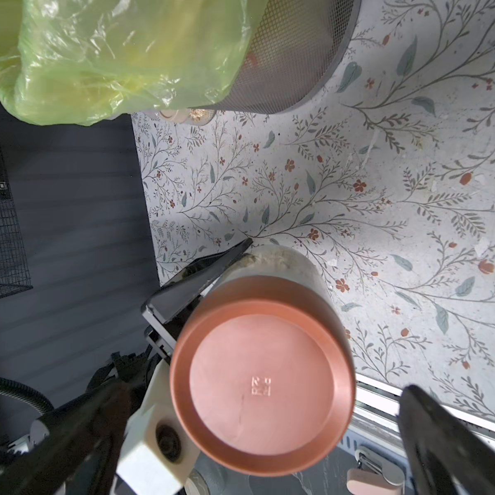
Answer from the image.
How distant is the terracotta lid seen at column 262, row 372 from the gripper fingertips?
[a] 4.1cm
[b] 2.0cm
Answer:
b
